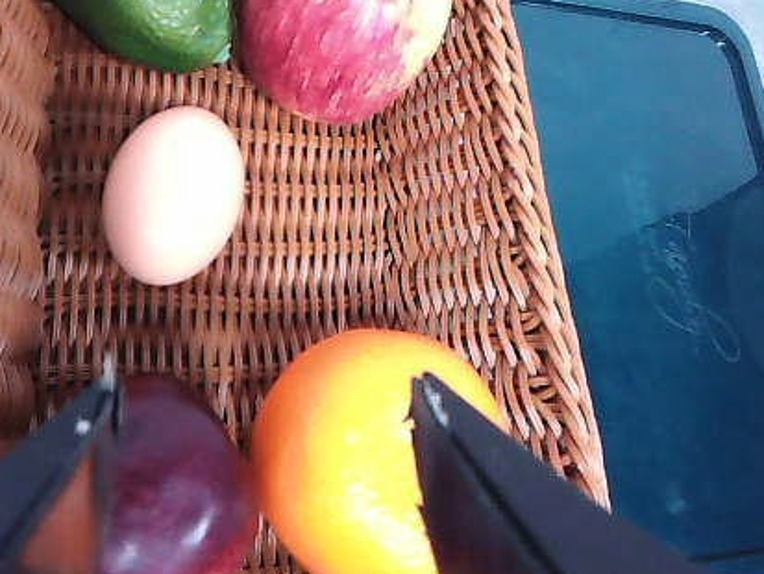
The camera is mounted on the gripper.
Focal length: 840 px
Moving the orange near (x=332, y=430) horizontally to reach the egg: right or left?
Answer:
Left
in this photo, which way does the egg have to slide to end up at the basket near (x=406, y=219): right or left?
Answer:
Right
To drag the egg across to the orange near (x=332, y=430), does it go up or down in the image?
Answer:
Down
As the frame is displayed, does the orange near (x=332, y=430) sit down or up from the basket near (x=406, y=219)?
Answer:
Down
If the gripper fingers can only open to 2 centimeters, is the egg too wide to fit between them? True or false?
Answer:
True
